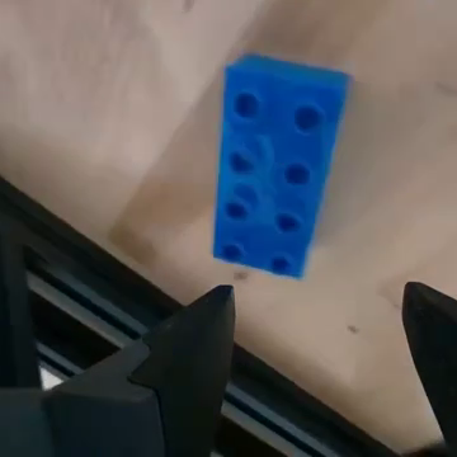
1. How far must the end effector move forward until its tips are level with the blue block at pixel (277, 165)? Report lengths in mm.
19mm
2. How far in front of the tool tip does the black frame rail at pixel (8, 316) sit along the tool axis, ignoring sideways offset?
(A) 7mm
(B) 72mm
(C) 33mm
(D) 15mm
(C)
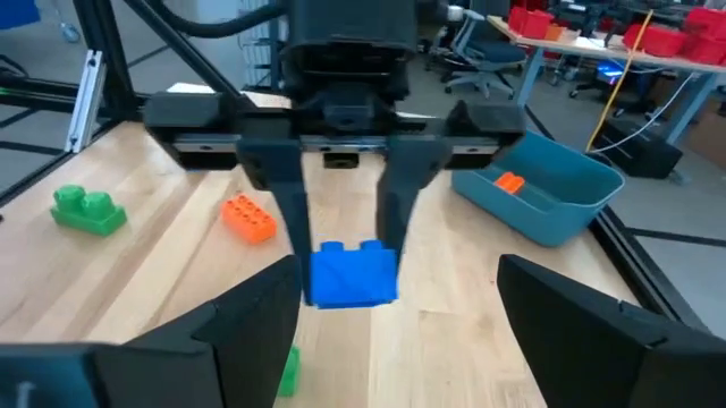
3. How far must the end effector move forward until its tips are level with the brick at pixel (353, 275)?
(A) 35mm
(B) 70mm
(A)
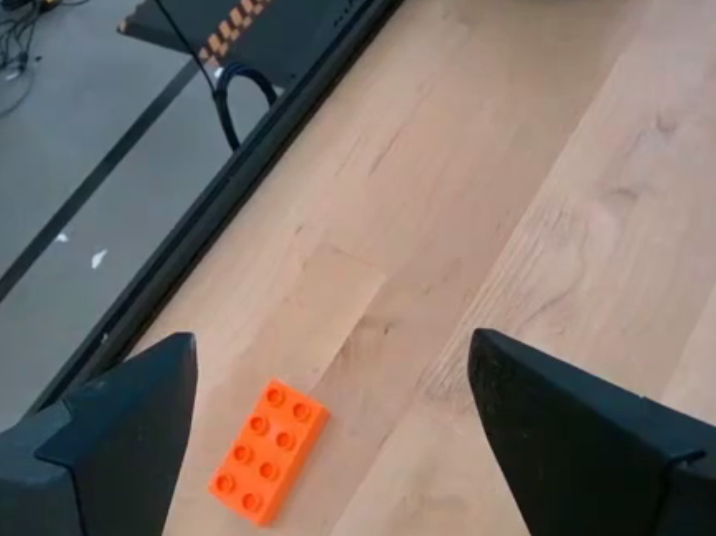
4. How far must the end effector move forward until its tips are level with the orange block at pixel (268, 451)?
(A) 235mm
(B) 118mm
(B)
